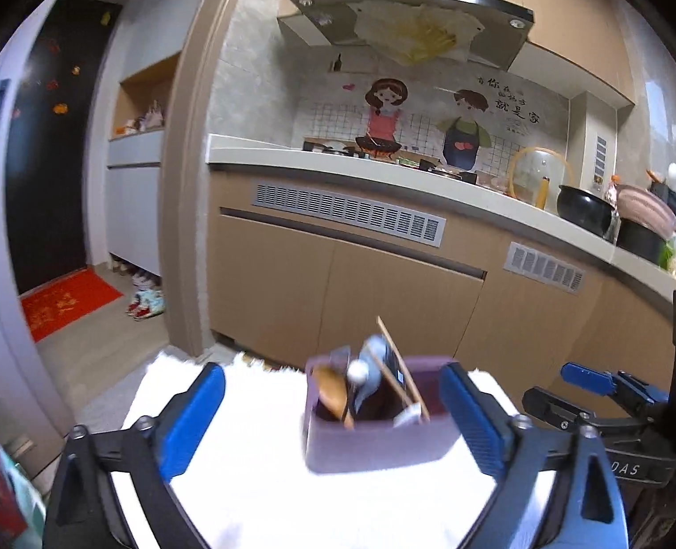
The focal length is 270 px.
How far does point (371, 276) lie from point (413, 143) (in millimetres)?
756

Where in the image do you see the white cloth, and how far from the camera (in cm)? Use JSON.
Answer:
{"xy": [256, 496], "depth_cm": 19.9}

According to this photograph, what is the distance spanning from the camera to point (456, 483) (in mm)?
233

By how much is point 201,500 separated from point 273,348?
843mm

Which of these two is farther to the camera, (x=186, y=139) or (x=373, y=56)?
(x=373, y=56)

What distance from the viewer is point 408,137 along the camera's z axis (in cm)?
113.6

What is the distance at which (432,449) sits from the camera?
0.24m

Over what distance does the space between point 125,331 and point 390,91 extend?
1.76m

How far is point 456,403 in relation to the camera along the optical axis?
0.295 ft

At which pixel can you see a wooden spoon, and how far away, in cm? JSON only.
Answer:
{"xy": [331, 392], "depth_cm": 25.5}

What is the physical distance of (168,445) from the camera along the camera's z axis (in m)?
0.06

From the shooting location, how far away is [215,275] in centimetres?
99.1

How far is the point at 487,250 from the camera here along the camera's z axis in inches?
25.73

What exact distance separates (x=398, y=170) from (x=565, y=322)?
683 mm

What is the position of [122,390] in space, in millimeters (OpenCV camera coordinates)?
(-841, 442, 745)

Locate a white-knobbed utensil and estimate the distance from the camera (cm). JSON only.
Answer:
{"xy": [358, 373], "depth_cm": 25.3}

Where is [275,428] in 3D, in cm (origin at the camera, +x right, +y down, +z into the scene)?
(-7.6, 18.7, 28.8)

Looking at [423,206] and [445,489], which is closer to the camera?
[445,489]

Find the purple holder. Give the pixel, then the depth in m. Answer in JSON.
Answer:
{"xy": [371, 442], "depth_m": 0.217}

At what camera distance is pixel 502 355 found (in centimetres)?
71.4
